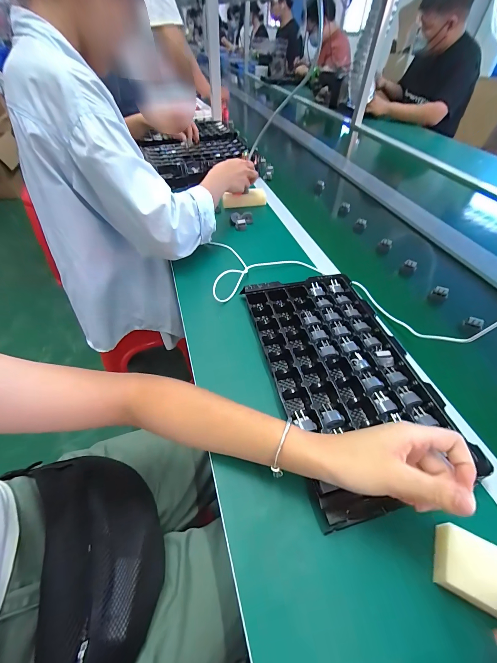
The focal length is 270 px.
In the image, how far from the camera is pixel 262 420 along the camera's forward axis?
0.29 m

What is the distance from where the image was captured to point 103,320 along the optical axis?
689mm

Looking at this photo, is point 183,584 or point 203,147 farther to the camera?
point 203,147

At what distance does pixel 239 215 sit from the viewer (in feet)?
2.20

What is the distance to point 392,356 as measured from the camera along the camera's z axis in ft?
1.32

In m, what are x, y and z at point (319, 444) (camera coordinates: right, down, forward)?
(0.067, 0.107, 0.260)

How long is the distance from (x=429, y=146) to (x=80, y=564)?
171.7 cm

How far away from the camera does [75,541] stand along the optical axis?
1.071 feet

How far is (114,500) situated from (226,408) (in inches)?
8.58

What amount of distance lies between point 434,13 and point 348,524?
1.80 meters

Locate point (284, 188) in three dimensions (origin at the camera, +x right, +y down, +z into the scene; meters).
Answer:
(0.199, -0.801, 1.531)

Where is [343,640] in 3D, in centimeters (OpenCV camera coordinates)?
(8.0, 26.0, 23.1)

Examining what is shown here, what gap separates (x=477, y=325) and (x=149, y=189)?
0.62 meters

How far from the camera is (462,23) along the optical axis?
3.816ft

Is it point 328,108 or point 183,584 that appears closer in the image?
point 183,584

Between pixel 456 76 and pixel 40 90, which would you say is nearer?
pixel 40 90

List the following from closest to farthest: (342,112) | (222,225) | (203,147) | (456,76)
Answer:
(222,225) < (203,147) < (456,76) < (342,112)

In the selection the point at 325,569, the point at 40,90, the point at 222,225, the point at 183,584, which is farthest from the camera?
the point at 222,225

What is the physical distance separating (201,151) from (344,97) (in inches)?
39.89

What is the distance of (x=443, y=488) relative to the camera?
206mm

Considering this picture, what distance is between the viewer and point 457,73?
47.52 inches

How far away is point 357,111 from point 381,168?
45.8 centimetres

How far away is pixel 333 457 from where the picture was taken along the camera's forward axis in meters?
0.24
